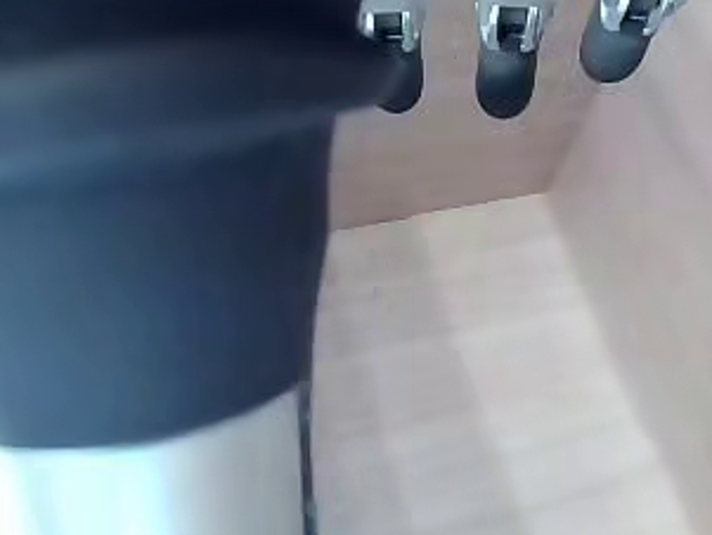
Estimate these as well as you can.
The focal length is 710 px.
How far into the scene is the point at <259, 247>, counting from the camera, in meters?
I'd say 0.066 m.
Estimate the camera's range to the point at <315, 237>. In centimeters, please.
About 8.0 cm from the camera.
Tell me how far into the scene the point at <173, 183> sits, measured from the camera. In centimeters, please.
5.7 cm.
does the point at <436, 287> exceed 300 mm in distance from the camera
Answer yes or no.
yes
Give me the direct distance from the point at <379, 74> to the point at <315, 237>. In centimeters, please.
Somewhere around 2.1 cm.
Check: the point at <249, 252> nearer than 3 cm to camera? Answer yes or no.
no
